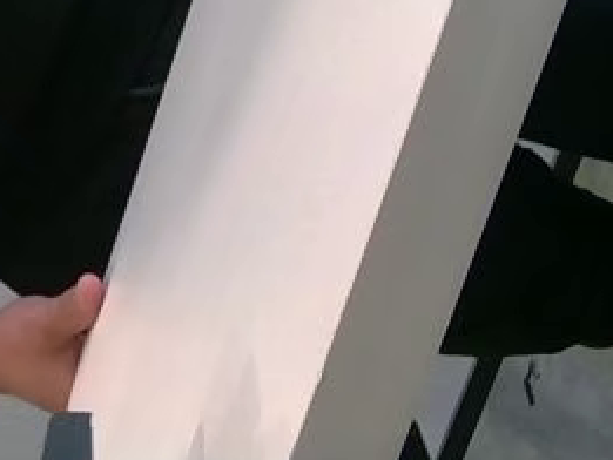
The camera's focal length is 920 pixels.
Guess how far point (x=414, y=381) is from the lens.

5.2 inches

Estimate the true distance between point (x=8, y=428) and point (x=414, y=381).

53.2 inches

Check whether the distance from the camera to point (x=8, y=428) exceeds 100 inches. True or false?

false

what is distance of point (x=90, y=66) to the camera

20.5 inches

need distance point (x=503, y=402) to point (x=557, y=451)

6.2 inches

